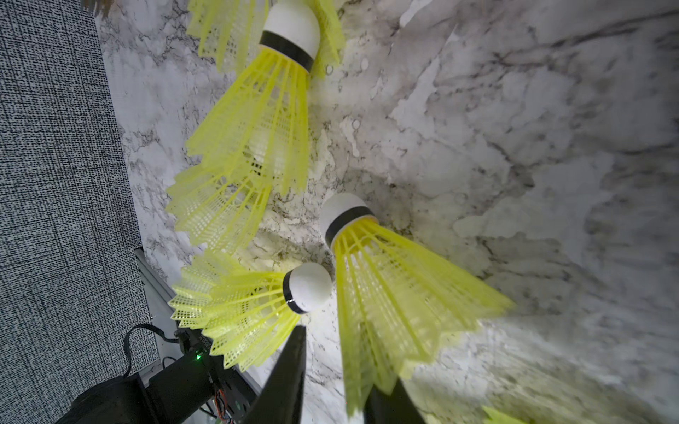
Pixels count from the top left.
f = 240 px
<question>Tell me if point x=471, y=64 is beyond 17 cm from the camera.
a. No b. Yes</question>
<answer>a.</answer>
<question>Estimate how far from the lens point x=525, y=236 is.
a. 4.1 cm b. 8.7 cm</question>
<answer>b.</answer>
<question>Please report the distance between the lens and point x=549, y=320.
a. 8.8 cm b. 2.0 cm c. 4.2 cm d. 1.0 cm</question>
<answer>a.</answer>
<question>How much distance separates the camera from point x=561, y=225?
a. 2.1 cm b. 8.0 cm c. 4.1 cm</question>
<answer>b.</answer>
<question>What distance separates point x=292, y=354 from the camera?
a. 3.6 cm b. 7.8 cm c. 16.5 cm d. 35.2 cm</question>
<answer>b.</answer>
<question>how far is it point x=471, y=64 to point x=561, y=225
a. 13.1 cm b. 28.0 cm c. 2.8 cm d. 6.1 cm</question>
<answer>d.</answer>
